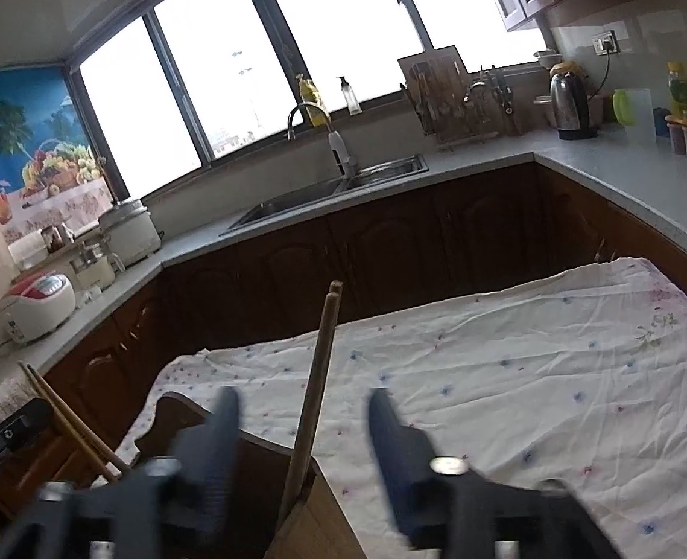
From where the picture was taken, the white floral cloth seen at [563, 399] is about 29.0cm away.
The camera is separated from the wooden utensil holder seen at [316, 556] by 14.8cm.
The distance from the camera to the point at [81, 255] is 125.7cm.
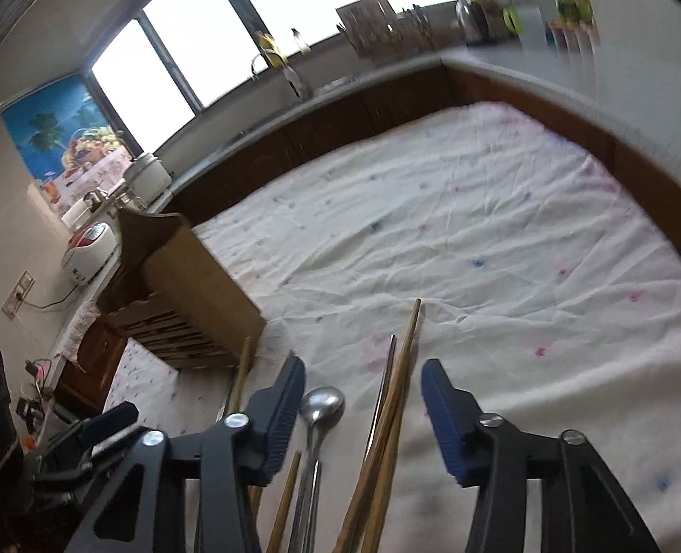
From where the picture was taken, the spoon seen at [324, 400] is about 20.2cm away.
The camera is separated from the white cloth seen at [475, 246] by 23.4cm.
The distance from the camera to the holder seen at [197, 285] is 22.6cm.
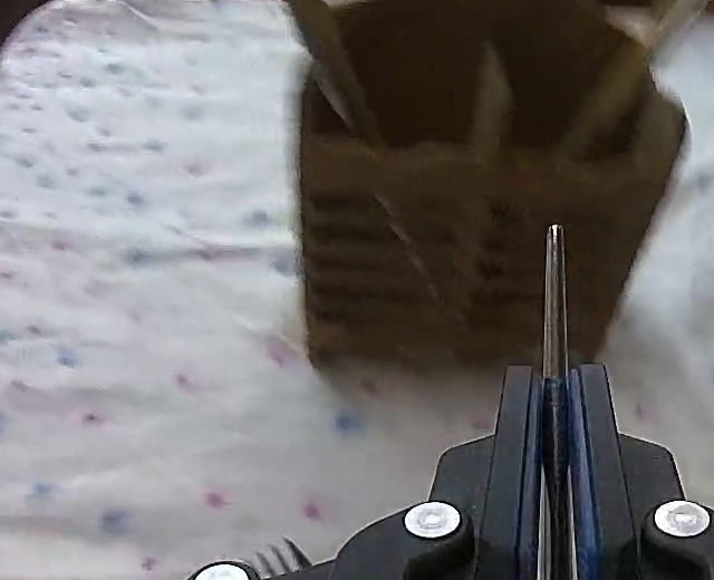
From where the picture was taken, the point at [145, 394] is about 28.9cm away.
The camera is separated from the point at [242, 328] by 31.9cm.
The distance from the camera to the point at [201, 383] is 29.6cm.
